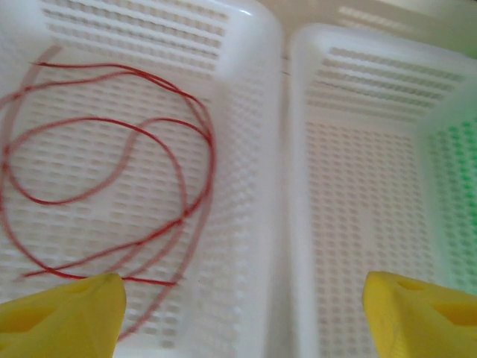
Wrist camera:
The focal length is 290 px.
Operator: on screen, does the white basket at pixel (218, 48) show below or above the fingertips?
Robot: above
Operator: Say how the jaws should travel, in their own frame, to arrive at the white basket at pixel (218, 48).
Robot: 2.5 centimetres left; 6.2 centimetres up; 25.5 centimetres forward
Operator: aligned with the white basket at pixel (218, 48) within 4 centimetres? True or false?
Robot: false
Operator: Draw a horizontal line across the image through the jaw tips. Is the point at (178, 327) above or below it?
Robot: below
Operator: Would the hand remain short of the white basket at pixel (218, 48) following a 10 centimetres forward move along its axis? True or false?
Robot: true
